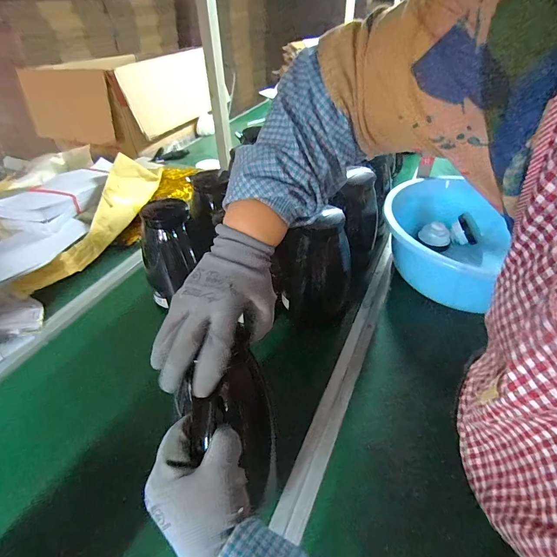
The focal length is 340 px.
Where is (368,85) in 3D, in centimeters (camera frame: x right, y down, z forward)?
(7.9, -17.0, 29.5)

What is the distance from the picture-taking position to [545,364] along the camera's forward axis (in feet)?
0.63

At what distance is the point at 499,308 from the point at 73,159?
115.8cm

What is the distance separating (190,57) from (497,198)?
4.525 ft

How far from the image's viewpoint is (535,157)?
0.771ft

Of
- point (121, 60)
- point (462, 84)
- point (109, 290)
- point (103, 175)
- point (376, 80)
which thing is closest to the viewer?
point (462, 84)

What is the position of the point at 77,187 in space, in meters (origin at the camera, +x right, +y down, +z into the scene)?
(-0.470, -0.213, 0.785)

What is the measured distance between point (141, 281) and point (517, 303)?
693 mm

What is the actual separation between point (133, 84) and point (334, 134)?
108.8 cm

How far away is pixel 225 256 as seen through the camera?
0.33 meters

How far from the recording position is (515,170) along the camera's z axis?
0.25m

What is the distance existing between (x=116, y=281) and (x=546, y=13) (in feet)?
2.54

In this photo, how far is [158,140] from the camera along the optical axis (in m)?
1.23

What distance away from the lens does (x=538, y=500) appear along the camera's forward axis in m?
0.24

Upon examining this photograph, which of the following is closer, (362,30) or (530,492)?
(530,492)

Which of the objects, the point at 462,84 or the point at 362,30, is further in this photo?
the point at 362,30

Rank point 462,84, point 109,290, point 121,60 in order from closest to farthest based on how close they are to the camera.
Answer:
1. point 462,84
2. point 109,290
3. point 121,60

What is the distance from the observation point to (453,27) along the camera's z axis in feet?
0.75

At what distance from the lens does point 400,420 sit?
504mm

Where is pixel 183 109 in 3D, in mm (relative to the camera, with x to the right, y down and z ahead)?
(-376, -668, 1323)

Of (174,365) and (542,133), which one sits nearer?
(542,133)

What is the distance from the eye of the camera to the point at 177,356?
308 mm

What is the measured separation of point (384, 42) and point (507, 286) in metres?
0.23
